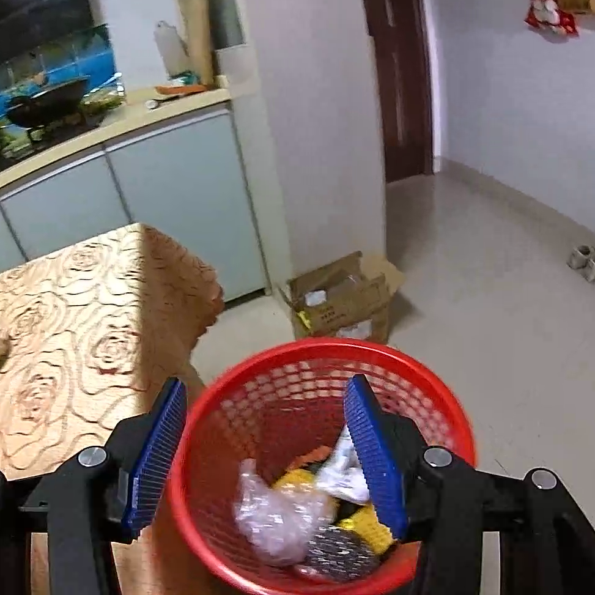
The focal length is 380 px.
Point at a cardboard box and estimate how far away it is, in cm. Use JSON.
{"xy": [359, 285], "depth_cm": 102.4}
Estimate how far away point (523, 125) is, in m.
1.405
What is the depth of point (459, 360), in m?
1.035
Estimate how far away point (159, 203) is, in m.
1.087
